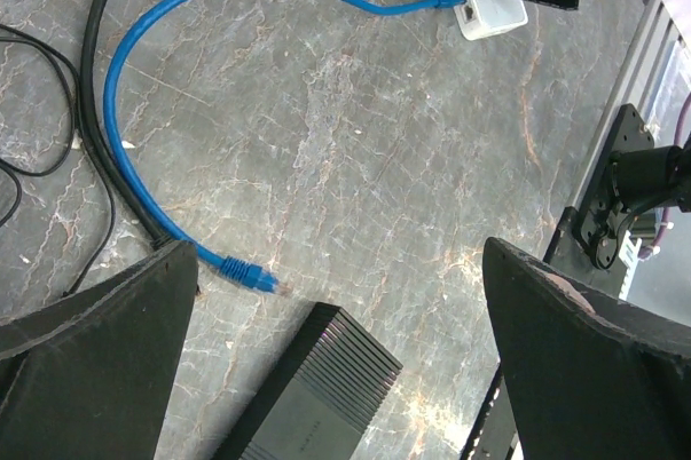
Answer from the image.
In gripper-forward terms, how far away is the flat black box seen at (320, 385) from the tips?
0.6 in
Which way is the flat black box from the fingertips, left or right, and how far?
left 0.5 in
